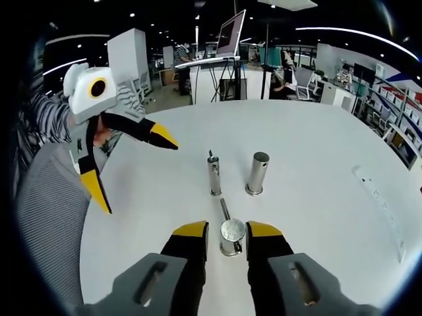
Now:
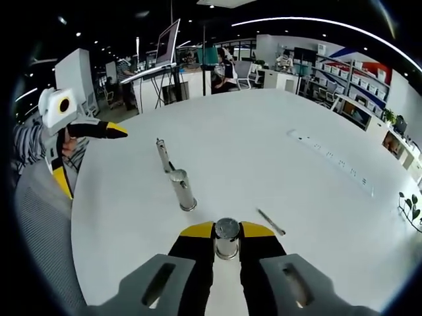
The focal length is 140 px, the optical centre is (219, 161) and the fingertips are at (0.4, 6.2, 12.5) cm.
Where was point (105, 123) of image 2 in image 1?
[150, 123]
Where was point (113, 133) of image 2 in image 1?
[157, 138]
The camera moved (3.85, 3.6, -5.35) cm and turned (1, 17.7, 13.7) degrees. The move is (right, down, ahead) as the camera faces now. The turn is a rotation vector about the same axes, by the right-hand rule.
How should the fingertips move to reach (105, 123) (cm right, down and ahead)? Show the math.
Same point in image 1: (150, 123)
Lens distortion: too large to triangulate
Depth by eye ~ 19.1 cm
Right of the camera ~ -21.4 cm
Down from the camera ~ -7.1 cm
Offset = (right, down, depth) - fingertips = (-21.4, -7.1, 19.1) - (0.4, 6.2, 12.5) = (-21.8, -13.3, 6.6) cm
Is that point where the fingertips would close? no
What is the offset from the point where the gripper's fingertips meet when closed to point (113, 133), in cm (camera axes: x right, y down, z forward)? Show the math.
Same point in image 1: (157, 138)
Lens distortion: too large to triangulate
Depth by eye ~ 20.1 cm
Right of the camera ~ -19.8 cm
Down from the camera ~ -5.2 cm
Offset = (right, down, depth) - fingertips = (-19.8, -5.2, 20.1) - (0.4, 6.2, 12.5) = (-20.2, -11.4, 7.6) cm
Is that point where the fingertips would close? no
